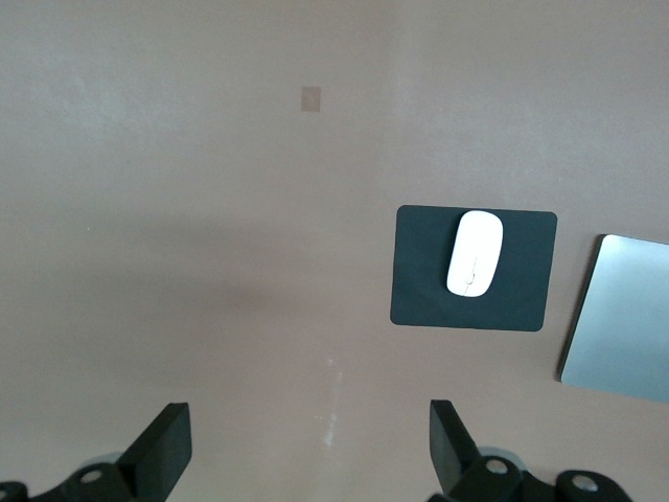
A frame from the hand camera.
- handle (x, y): not in view
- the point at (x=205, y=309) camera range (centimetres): 56
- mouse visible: 1
